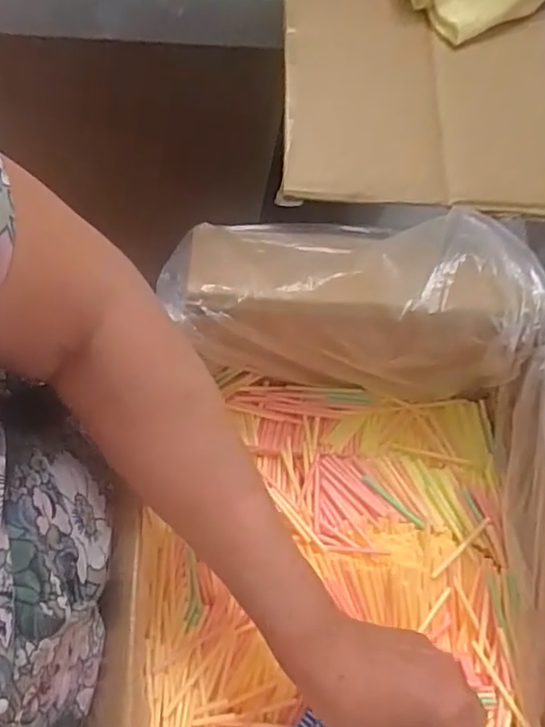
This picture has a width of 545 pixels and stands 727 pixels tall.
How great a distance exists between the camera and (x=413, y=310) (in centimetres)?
38.2

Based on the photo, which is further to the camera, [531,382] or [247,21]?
[247,21]

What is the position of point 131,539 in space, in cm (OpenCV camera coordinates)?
(-8.0, 10.0, 29.9)

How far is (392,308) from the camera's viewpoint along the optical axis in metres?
0.388

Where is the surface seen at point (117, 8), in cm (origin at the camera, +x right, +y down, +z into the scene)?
(-14.5, -31.8, 52.5)

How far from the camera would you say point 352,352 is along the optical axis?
1.300 ft

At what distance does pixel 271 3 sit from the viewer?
21.44 inches

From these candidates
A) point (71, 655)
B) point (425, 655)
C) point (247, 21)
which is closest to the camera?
point (71, 655)

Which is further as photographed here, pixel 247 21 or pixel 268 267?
pixel 247 21

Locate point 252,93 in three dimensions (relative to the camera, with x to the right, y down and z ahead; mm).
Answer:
(-30, -297, 664)

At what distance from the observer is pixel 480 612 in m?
0.423

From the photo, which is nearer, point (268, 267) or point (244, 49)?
point (268, 267)

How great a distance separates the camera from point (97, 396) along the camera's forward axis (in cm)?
25.5

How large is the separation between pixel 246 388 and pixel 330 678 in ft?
0.739

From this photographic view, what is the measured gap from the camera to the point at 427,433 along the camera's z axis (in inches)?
19.02

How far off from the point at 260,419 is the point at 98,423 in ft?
0.675

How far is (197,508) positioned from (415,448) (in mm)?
248

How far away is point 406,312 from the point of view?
382 millimetres

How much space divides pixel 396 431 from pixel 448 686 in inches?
8.25

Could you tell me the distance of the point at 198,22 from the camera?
551 mm

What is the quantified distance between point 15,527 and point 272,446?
239 millimetres

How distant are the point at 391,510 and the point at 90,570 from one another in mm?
241

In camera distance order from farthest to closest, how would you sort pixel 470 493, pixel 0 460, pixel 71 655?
pixel 470 493
pixel 71 655
pixel 0 460
